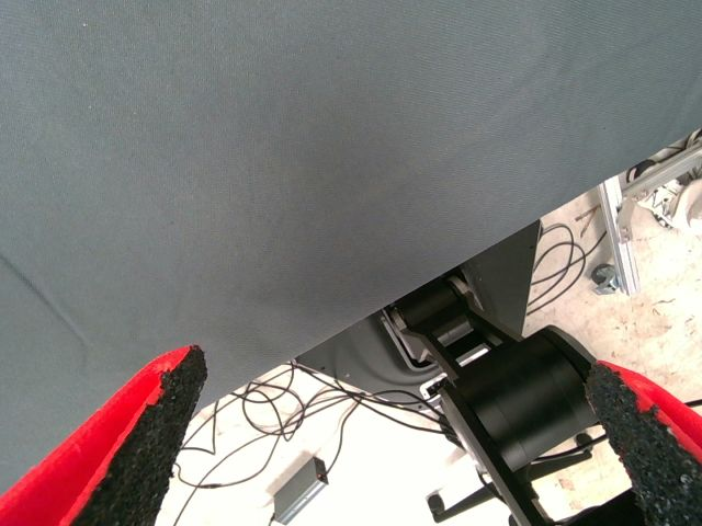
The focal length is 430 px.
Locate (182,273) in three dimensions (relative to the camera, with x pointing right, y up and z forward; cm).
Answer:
(-8.7, -0.3, 21.0)

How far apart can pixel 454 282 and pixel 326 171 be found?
27.49 inches

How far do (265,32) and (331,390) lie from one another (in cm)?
117.7

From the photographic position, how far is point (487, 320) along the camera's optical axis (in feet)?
2.39

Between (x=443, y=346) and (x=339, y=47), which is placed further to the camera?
(x=443, y=346)

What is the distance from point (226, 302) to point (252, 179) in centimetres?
6.6

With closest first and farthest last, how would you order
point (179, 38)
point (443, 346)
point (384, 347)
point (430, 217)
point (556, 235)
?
1. point (179, 38)
2. point (430, 217)
3. point (443, 346)
4. point (384, 347)
5. point (556, 235)

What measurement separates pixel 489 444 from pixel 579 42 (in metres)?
0.40

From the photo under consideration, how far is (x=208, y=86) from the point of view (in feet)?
0.60

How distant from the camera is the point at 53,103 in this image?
0.17 meters

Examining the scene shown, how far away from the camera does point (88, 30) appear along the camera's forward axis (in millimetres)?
165

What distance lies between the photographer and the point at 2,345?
0.665ft

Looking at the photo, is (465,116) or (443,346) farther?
(443,346)

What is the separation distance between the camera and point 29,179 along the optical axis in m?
0.18

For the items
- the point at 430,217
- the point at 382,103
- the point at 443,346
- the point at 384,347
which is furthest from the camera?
the point at 384,347

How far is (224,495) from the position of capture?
131.4 centimetres

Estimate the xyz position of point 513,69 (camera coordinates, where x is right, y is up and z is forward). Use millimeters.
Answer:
(77, 98, 210)

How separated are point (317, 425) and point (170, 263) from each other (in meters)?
1.19

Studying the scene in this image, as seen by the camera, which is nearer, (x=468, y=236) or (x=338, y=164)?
(x=338, y=164)

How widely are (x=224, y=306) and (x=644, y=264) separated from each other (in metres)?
1.39

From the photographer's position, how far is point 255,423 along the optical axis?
4.081ft

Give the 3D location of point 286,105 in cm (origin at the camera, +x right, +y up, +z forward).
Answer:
(-3.2, 7.3, 19.3)

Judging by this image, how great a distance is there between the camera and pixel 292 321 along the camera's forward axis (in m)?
0.23
